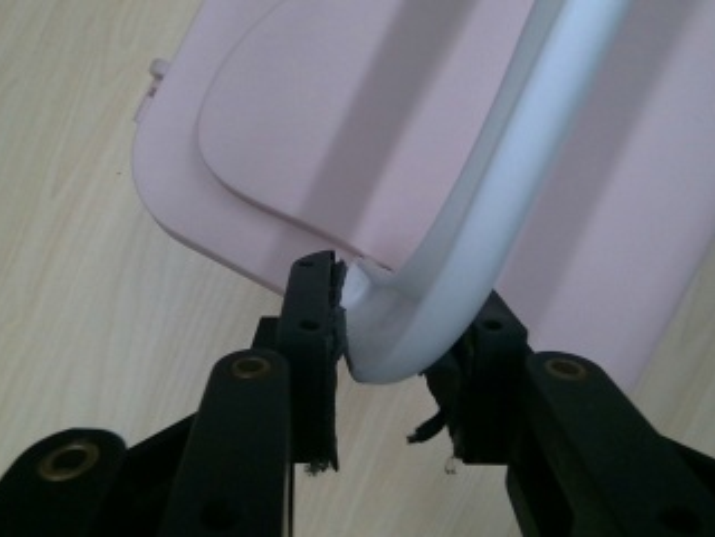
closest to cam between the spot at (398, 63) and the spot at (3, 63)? spot at (398, 63)
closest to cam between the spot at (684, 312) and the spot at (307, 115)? spot at (307, 115)
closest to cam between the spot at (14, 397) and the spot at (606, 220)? spot at (606, 220)
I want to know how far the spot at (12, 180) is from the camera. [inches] 11.1
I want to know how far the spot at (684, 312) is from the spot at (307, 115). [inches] 9.6
